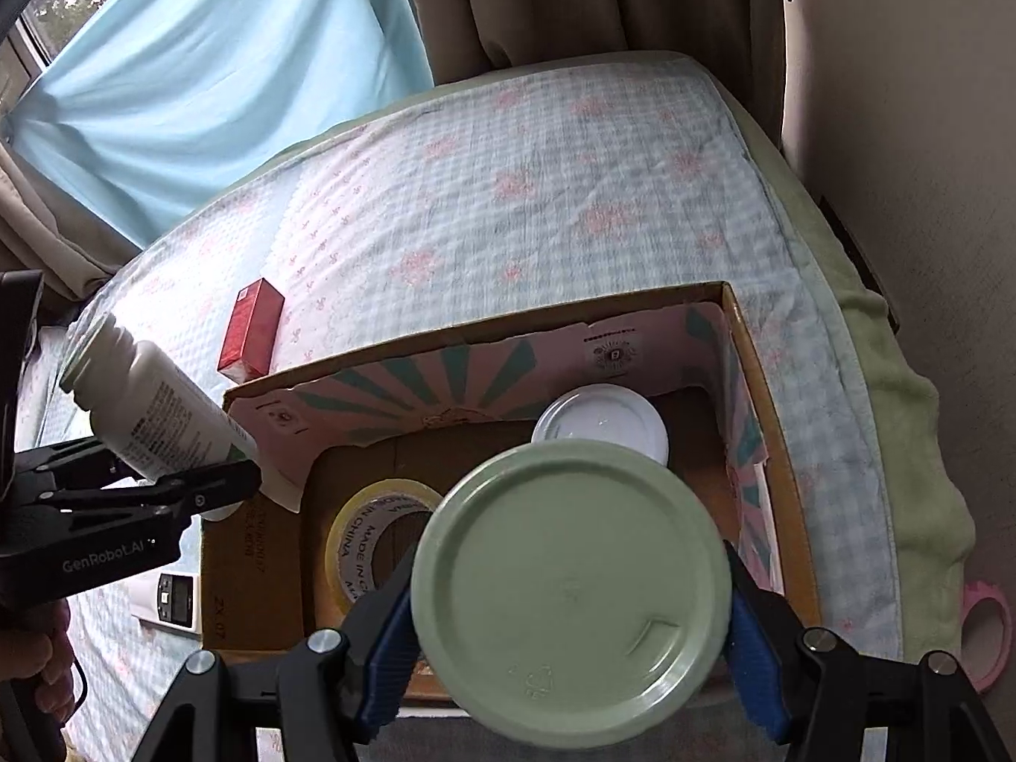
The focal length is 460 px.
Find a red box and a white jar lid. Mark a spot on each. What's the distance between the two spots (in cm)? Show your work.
Red box: pixel (246, 354), depth ≈ 35.0 cm
White jar lid: pixel (602, 411), depth ≈ 22.9 cm
Offset across the image ≈ 32.7 cm
Depth offset = 35.0 − 22.9 = 12.1 cm
Distance = √(offset across the image² + depth offset²) = √(32.7² + 12.1²) = 34.9 cm
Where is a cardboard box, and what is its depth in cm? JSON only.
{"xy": [424, 408], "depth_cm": 27.5}
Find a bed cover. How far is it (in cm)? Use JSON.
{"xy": [498, 193], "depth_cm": 39.2}
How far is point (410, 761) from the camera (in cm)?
22.3
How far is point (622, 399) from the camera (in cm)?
22.9
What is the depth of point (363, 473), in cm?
30.5
